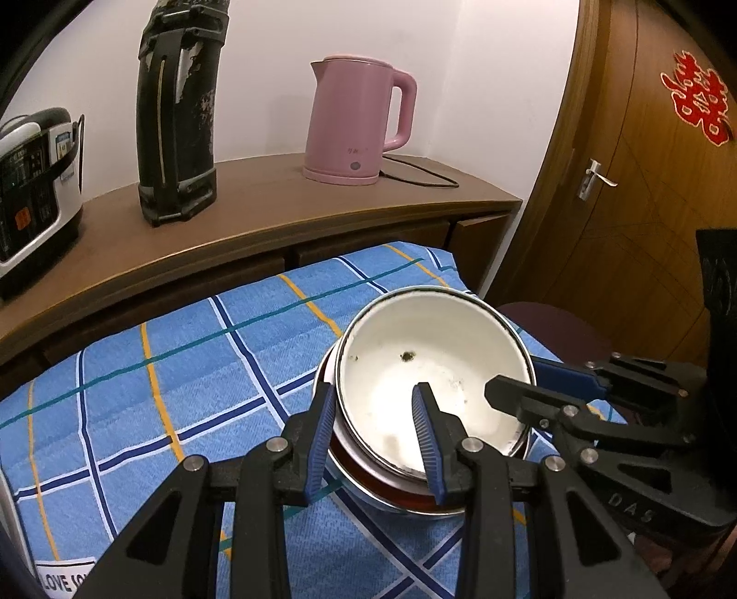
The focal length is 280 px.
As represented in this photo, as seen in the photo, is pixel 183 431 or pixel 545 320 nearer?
pixel 183 431

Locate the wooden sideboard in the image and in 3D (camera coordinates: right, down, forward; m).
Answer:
(286, 207), at (-0.108, -0.137, 0.331)

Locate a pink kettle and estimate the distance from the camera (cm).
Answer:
(359, 124), 38.1 cm

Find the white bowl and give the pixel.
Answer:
[433, 383]

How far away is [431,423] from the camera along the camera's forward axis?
8.9 centimetres

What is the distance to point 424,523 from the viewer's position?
13.9cm

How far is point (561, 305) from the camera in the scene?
34.28 inches

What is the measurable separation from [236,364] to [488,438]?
18.4cm

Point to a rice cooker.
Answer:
[37, 184]

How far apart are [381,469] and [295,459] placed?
0.152 feet

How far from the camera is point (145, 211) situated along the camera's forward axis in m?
0.254

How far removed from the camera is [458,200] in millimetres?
498

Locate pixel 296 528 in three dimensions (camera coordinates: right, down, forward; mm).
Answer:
(-44, 125, 127)

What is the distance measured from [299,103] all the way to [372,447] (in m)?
0.721

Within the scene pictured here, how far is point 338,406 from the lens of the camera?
11.4 centimetres

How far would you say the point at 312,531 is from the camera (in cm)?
12.7

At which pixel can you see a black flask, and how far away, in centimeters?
(180, 115), 19.2 centimeters

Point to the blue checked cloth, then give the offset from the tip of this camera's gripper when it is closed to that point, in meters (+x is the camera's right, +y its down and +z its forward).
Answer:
[161,383], offset (-0.161, 0.018, 0.039)

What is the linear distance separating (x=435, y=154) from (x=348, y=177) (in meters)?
0.625

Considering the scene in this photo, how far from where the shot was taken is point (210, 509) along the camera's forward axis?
0.180ft

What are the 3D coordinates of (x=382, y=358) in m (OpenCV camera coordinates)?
(0.007, 0.027, 0.170)

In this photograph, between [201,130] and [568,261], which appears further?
[568,261]

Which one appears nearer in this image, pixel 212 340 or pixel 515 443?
pixel 515 443
